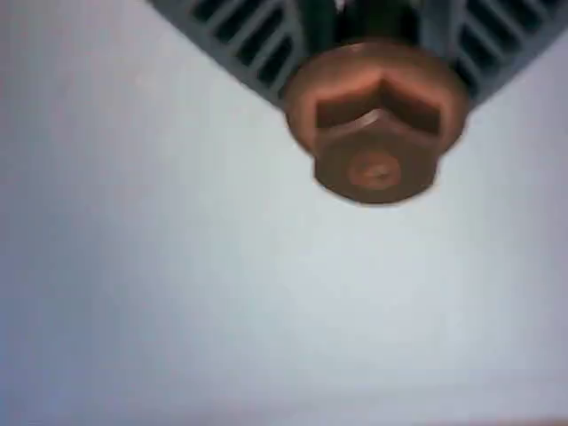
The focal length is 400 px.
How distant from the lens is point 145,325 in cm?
26.1

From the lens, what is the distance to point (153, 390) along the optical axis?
0.25 m

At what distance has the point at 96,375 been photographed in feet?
0.84

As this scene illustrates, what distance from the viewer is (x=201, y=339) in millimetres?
260

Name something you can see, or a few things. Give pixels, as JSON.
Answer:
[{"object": "bolt", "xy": [377, 133]}]

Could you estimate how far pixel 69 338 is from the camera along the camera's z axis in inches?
10.21

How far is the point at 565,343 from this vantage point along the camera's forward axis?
259 millimetres
